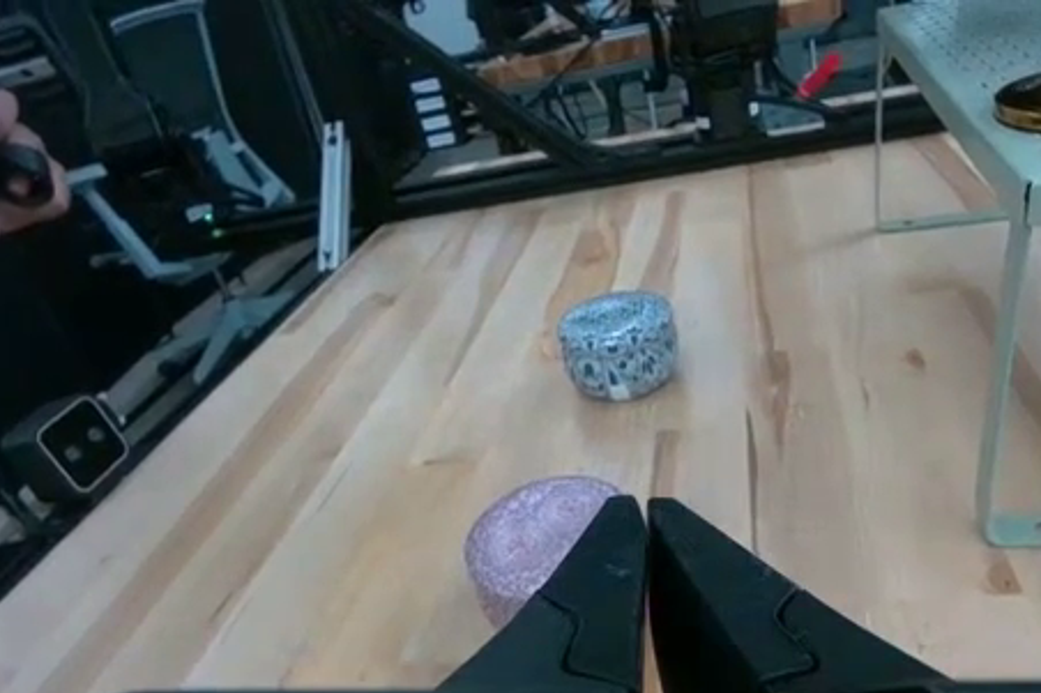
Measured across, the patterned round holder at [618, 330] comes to 0.057m.
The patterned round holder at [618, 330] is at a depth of 0.375m.
